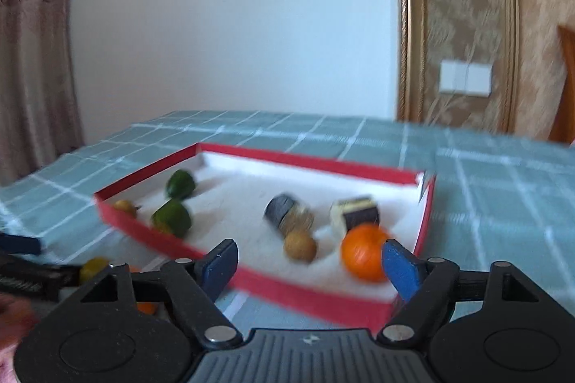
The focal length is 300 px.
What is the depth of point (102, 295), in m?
0.069
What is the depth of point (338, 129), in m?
0.588
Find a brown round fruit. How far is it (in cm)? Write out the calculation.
Position in the image: (300, 246)
Opposite edges: (284, 241), (317, 248)
Size in pixels = √((317 - 284)² + (248 - 241)²) = 34 px
True size ≈ 2.6 cm
Depth = focal length × true size / size in pixels = 300 × 2.6 / 34 = 22.9 cm
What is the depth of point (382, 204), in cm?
31.7
